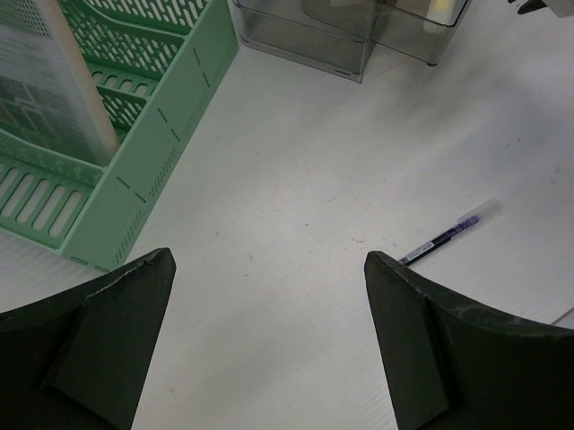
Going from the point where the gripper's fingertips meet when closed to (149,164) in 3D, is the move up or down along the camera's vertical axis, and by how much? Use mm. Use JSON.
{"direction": "up", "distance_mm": 72}

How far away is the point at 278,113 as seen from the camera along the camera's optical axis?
0.419m

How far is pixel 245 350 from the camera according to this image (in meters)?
0.328

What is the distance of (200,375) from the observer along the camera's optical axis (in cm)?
32.4

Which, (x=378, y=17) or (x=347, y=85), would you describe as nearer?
(x=378, y=17)

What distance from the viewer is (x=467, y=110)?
1.299ft

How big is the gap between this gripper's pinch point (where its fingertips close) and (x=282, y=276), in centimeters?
20.5

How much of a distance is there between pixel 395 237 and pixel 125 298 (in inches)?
11.62

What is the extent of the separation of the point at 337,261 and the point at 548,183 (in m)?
0.232

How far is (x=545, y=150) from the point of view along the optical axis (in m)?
0.370

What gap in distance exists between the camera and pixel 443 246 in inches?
13.57

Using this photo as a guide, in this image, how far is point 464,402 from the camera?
0.071 metres

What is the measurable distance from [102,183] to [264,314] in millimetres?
188

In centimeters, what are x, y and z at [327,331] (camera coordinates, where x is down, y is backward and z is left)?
(10.6, -32.7, -4.4)

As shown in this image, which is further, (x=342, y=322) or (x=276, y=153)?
(x=276, y=153)

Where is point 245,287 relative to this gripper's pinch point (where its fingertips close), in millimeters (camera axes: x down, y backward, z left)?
(51, -200, 29)

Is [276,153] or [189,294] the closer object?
[189,294]

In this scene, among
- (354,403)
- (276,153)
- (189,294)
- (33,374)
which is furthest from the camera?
(276,153)

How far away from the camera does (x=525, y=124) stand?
1.257 feet

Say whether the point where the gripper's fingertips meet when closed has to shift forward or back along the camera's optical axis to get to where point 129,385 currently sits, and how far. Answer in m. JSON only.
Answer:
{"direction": "back", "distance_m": 0.040}

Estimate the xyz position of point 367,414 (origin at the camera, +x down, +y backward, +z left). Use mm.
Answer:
(169, -301, -75)

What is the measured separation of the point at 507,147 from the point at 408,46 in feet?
0.501

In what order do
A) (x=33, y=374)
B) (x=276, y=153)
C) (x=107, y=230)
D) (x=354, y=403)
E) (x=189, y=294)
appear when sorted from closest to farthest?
1. (x=33, y=374)
2. (x=354, y=403)
3. (x=107, y=230)
4. (x=189, y=294)
5. (x=276, y=153)

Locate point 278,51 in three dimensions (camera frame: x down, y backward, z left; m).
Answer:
(-0.212, -0.444, 0.002)

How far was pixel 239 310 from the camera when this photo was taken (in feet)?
1.122

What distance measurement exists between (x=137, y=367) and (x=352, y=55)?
38.8cm

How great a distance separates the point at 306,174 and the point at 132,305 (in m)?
0.296
